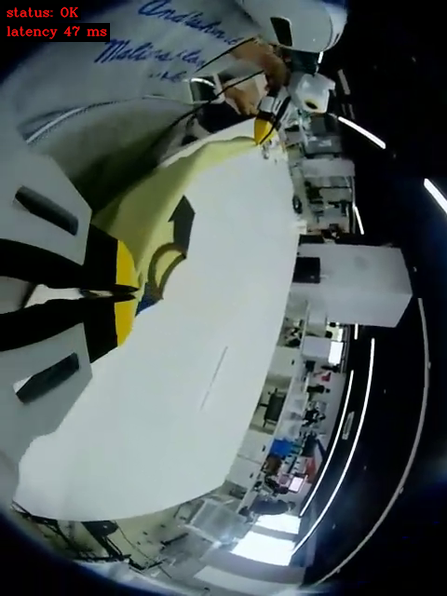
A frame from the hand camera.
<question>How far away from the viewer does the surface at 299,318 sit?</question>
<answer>338.3 centimetres</answer>
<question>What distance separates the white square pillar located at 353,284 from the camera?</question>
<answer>251.1 centimetres</answer>
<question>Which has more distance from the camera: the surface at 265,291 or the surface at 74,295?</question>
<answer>the surface at 265,291</answer>
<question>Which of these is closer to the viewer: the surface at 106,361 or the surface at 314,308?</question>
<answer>the surface at 106,361</answer>
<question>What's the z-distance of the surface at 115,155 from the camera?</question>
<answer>27.2 centimetres</answer>
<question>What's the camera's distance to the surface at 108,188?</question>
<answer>28.0 centimetres</answer>
